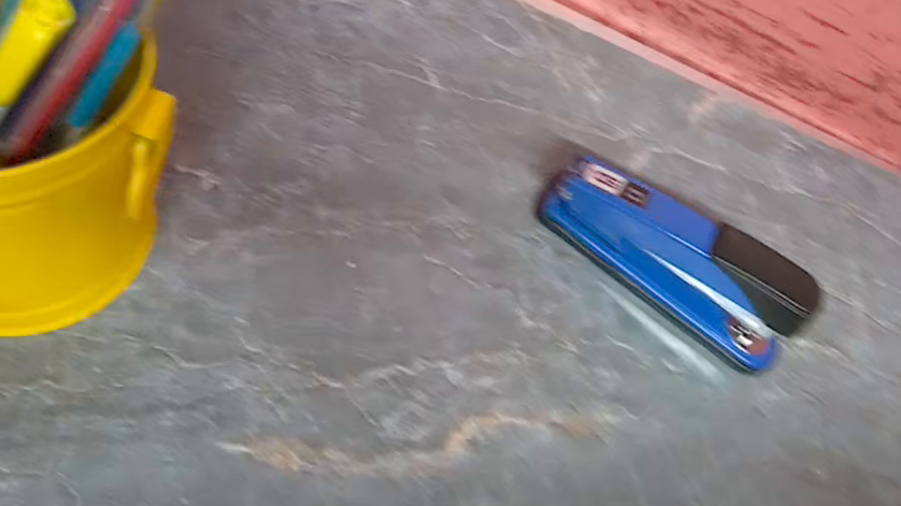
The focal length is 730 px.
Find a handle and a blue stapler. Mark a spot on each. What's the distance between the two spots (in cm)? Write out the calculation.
Handle: at (155, 113), depth ≈ 24.1 cm
Blue stapler: at (714, 278), depth ≈ 37.8 cm
Gap across the image ≈ 23.4 cm
Depth gap = 37.8 − 24.1 = 13.7 cm
Distance = √(gap across the image² + depth gap²) = √(23.4² + 13.7²) = 27.1 cm
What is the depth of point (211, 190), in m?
0.343
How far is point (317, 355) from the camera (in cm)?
32.3
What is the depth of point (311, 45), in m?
0.407
